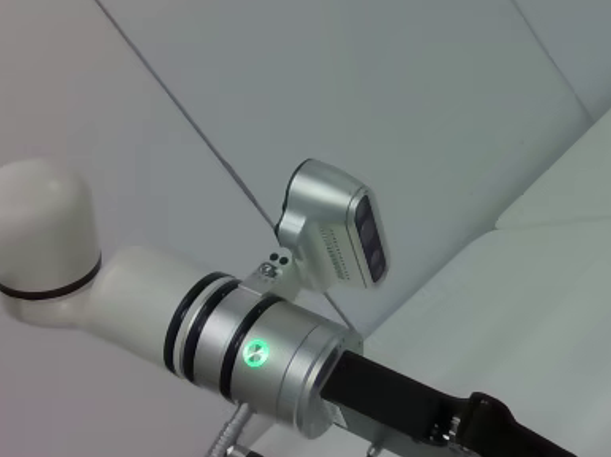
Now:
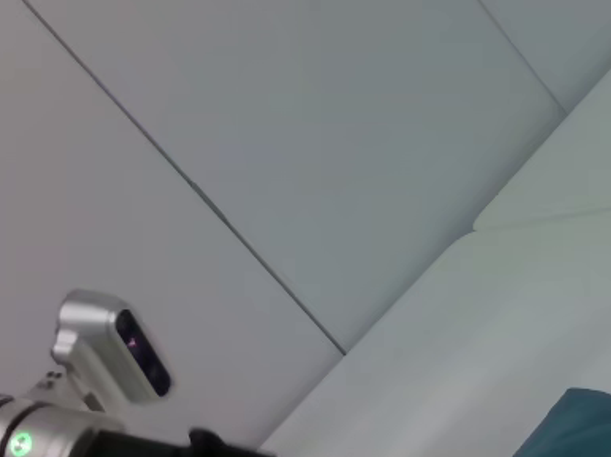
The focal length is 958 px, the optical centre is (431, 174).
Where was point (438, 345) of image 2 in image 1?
[457, 335]
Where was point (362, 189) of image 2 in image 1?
[389, 181]
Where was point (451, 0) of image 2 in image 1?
[488, 2]
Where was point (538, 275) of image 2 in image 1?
[560, 273]
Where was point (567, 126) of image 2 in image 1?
[594, 133]
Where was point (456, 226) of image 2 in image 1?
[478, 223]
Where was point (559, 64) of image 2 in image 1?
[589, 72]
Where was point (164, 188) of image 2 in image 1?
[198, 164]
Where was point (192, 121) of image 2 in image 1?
[230, 102]
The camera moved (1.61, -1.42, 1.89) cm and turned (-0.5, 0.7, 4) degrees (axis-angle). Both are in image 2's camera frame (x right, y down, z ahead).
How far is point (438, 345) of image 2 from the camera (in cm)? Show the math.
Match in image 1: (457, 335)
Lens distortion: small
Without the rotation = (457, 335) rotated by (0.5, -0.7, -4) degrees = (456, 325)
Shift in y = 325 - 345 = -20 px
Pixels from centre = 325 - 174 = 151 px
Depth = (focal length * move down - pixels from centre * move ahead) / shift = (958 * (-1.42) - 151 * 1.89) / (-20) = (-1360.36 - 285.39) / (-20) = -1645.75 / (-20) = 82.3 cm
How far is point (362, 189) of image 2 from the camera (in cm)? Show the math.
Match in image 1: (389, 181)
Lens distortion: small
Without the rotation = (389, 181) rotated by (0.5, -0.7, -4) degrees = (378, 176)
Shift in x = 378 - 362 = 16 px
Pixels from centre = 378 - 431 = -53 px
Depth = (focal length * move right - pixels from centre * move ahead) / shift = (958 * 1.61 - (-53) * 1.89) / 16 = (1542.38 - (-100.17)) / 16 = 1642.55 / 16 = 102.7 cm
